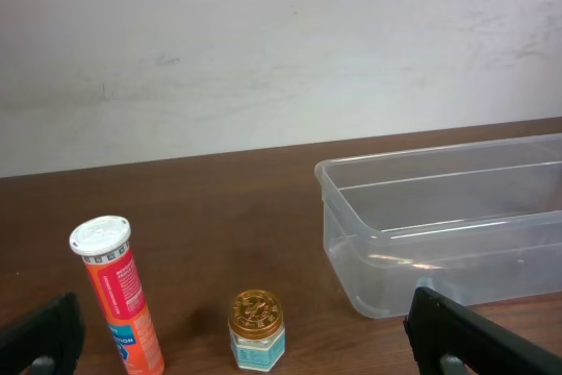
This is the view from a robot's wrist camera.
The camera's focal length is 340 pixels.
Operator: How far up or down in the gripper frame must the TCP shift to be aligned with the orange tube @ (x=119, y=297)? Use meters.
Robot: Down: 0.080 meters
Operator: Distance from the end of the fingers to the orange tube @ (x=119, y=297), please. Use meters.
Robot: 0.142 meters
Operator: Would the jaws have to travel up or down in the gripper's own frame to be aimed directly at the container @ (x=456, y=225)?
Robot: Down
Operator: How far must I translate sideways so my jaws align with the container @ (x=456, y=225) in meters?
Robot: Right: 0.157 meters
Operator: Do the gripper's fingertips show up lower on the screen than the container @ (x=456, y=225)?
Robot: Yes
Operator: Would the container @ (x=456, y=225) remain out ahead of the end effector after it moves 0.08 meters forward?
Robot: Yes
